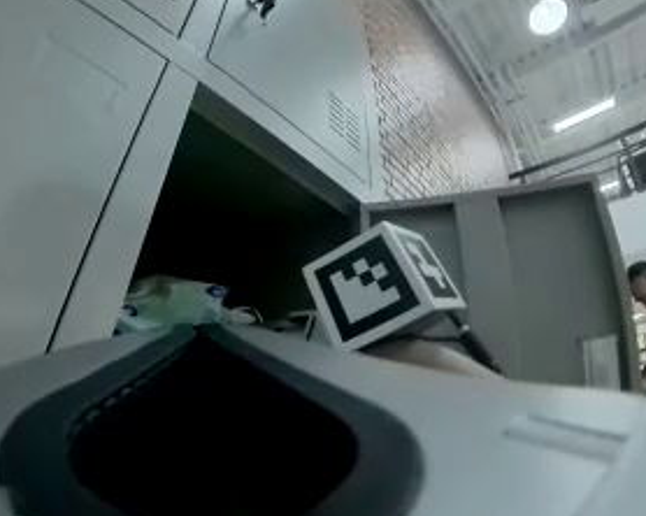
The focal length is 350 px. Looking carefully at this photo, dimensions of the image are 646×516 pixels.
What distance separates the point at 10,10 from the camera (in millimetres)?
115

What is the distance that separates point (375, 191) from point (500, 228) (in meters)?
0.15

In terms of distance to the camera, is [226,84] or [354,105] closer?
[226,84]

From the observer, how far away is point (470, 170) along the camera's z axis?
9.157 feet

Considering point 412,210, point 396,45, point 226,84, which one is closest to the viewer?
point 226,84

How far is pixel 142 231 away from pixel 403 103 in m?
1.99

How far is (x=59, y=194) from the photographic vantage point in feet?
0.48

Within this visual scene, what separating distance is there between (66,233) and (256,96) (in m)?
0.22

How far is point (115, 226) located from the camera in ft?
0.57

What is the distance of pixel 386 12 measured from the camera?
7.360ft

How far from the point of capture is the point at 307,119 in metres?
0.36

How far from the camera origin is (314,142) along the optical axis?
0.36 m

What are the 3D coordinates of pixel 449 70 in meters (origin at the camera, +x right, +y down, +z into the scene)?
(1.392, -1.752, 3.372)

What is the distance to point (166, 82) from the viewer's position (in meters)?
0.21

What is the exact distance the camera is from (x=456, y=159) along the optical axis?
8.340 feet

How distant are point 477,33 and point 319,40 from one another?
5041 mm

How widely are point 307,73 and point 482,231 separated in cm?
25.3

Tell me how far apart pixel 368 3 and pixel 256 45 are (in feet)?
7.28

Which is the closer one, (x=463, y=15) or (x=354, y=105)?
(x=354, y=105)

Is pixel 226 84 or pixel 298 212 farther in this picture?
pixel 298 212

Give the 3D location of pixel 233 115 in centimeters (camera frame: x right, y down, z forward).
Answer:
(-7.1, -12.0, 27.7)

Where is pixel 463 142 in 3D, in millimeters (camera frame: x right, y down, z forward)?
(1168, -847, 2862)

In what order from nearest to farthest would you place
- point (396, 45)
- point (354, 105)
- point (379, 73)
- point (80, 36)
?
point (80, 36)
point (354, 105)
point (379, 73)
point (396, 45)
